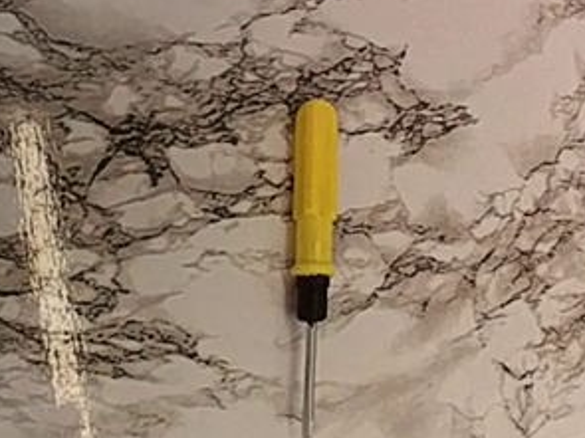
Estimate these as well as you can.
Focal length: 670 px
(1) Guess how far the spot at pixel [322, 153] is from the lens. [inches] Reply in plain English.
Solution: From the lens, the spot at pixel [322, 153] is about 11.6 inches away.
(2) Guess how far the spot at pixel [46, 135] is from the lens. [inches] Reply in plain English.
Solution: From the lens, the spot at pixel [46, 135] is about 9.9 inches away.
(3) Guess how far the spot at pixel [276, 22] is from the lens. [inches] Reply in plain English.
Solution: From the lens, the spot at pixel [276, 22] is about 12.5 inches away.
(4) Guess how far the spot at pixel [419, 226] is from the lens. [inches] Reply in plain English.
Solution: From the lens, the spot at pixel [419, 226] is about 13.0 inches away.
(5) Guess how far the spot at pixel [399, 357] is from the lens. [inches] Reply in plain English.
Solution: From the lens, the spot at pixel [399, 357] is about 12.1 inches away.
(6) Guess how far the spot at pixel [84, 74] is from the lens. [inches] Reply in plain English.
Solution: From the lens, the spot at pixel [84, 74] is about 10.5 inches away.
